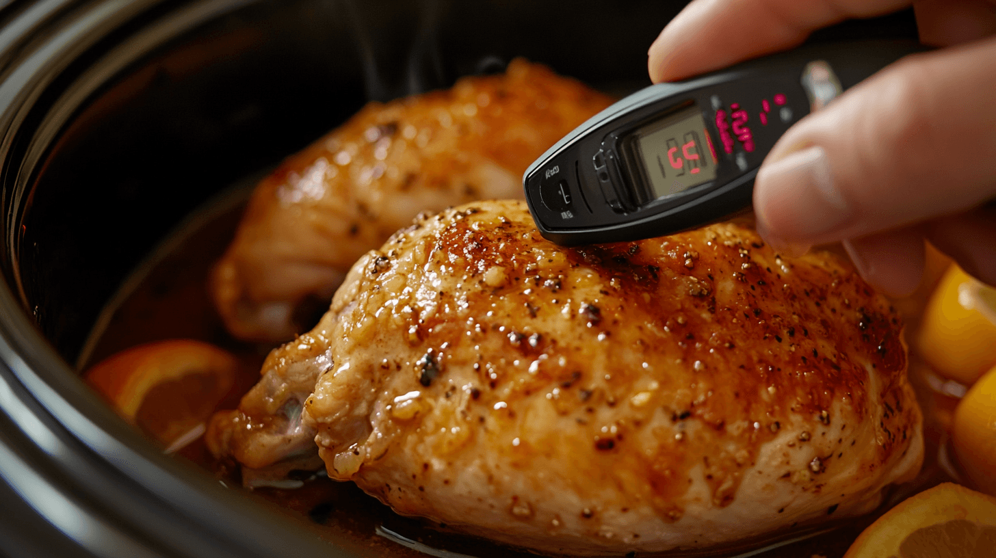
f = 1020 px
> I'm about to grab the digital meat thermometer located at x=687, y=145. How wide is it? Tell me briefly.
The digital meat thermometer located at x=687, y=145: about 3.7 cm.
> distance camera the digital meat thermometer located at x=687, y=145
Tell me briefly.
Estimated at 25.8 cm.
